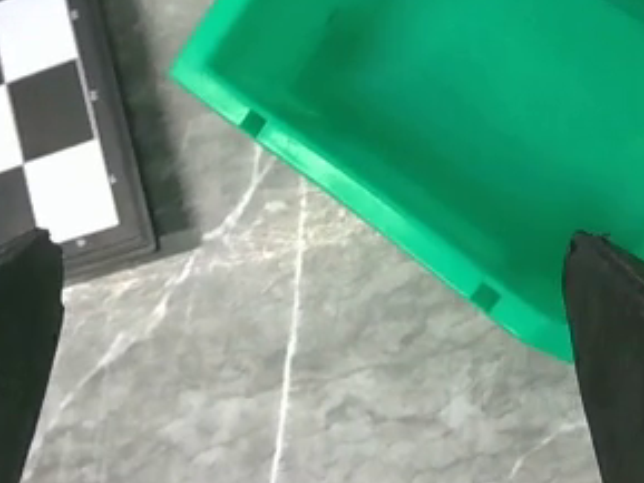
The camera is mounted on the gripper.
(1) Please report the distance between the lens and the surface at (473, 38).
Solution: 32.9cm
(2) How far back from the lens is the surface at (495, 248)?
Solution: 32.8cm
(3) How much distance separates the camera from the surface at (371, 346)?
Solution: 34.7cm
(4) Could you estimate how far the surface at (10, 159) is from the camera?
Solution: 36.9cm
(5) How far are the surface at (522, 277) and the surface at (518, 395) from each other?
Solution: 5.4cm
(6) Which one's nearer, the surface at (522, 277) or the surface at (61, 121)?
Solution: the surface at (522, 277)
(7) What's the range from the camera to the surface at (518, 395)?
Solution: 33.1cm
